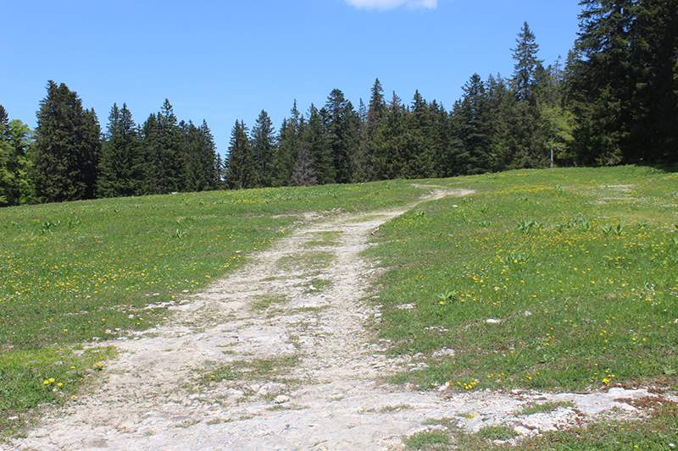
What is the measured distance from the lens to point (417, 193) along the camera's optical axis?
32.8 m

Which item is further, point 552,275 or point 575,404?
point 552,275

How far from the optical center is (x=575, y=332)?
6.81 meters

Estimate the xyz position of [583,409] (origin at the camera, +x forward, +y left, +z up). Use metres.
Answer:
(4.68, -2.59, -1.95)

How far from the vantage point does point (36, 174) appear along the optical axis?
64.2m

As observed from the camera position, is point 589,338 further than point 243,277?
No

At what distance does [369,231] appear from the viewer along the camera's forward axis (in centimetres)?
1970

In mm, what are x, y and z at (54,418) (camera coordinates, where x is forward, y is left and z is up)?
(5336, 3428, -2330)

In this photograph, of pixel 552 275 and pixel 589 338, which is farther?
pixel 552 275

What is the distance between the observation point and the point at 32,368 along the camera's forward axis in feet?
21.0

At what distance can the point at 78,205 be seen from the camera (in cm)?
3362

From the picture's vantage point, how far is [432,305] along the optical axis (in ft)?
29.6

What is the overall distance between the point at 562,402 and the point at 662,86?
4322 cm

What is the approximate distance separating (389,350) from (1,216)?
27.5m

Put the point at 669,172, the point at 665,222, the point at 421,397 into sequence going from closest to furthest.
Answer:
the point at 421,397, the point at 665,222, the point at 669,172

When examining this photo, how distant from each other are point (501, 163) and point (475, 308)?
74.8m

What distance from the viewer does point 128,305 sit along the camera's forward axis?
9922mm

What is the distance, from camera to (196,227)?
20422 millimetres

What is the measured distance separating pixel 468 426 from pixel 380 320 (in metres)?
4.48

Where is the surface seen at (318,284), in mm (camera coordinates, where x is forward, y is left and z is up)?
(11992, 563, -1607)

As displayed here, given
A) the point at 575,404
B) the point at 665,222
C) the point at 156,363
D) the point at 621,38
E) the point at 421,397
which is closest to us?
the point at 575,404

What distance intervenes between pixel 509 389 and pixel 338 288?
21.2 ft

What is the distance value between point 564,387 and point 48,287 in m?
11.6
